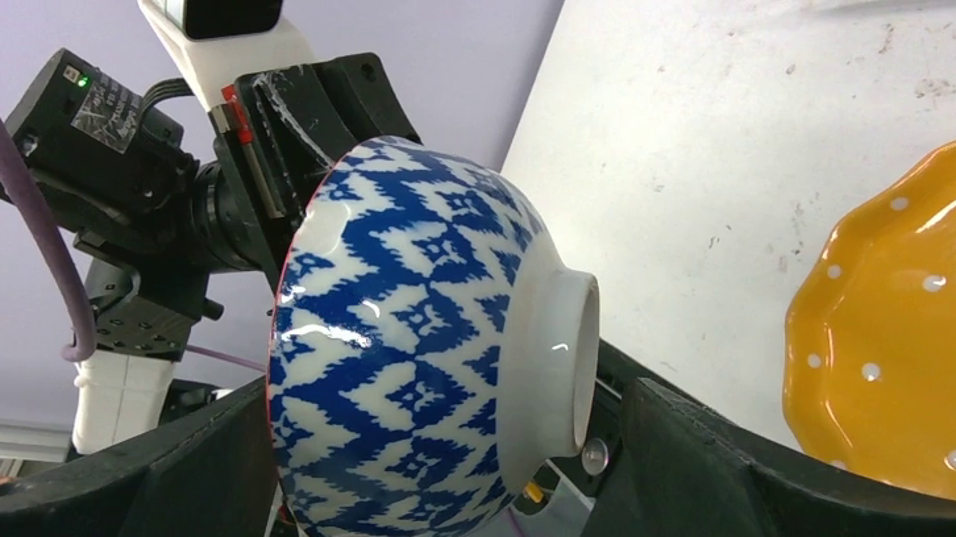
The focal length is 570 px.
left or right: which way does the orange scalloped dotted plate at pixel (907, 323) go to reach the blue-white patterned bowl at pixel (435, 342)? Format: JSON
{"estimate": "left"}

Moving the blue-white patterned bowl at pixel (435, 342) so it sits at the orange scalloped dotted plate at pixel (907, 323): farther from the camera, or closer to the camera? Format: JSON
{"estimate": "farther"}

